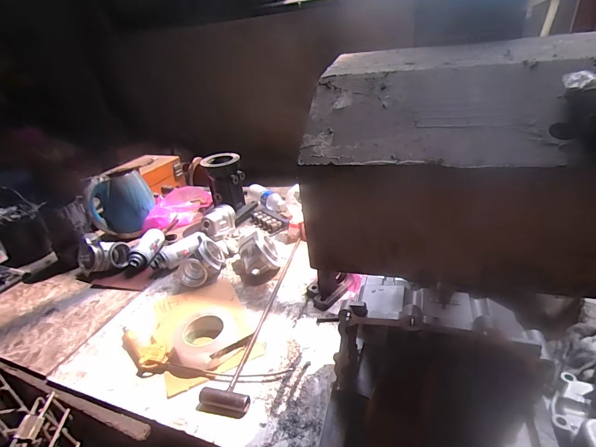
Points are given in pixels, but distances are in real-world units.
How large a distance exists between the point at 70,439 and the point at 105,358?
0.456 feet

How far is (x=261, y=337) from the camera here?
27.11 inches

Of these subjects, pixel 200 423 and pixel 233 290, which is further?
pixel 233 290

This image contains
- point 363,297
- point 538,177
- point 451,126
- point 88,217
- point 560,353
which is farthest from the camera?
point 88,217

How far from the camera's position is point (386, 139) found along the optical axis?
258 millimetres

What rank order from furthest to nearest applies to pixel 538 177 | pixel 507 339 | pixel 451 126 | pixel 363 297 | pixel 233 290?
pixel 233 290, pixel 363 297, pixel 507 339, pixel 451 126, pixel 538 177

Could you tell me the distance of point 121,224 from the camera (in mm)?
1196

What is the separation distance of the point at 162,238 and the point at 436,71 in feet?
3.094

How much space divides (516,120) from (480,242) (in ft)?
0.297

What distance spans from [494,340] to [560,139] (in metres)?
0.236

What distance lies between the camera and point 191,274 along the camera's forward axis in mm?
891

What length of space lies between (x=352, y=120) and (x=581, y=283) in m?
0.212

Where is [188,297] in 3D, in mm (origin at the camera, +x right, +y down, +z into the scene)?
(-267, 181, 834)

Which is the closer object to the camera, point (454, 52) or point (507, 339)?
point (454, 52)

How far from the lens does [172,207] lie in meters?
1.183

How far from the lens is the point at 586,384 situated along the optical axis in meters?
0.494

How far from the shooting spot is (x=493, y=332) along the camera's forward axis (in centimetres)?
37.0

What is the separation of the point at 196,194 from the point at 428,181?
3.690 ft

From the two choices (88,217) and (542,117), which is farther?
(88,217)

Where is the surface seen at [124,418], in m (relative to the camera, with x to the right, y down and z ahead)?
(-0.295, 0.333, 0.581)

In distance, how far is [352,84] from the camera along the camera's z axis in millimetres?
301

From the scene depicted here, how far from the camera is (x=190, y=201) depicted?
1.245m

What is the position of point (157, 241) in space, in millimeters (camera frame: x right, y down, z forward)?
(-423, 53, 1023)
